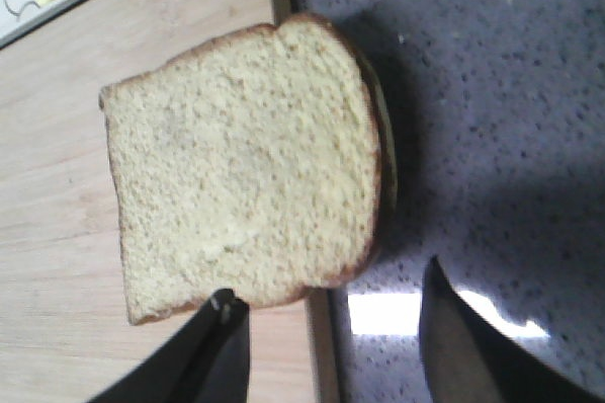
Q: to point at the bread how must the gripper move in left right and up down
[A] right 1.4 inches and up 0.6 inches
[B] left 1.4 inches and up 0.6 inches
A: B
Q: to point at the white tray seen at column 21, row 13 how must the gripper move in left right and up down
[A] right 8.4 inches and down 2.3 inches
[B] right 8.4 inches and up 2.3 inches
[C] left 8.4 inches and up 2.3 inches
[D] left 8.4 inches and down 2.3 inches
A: C
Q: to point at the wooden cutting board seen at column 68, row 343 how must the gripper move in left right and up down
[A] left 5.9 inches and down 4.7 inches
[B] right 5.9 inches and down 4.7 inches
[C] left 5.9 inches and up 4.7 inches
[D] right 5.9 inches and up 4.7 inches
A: A
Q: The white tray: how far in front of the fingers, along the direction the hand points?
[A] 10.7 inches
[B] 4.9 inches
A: A
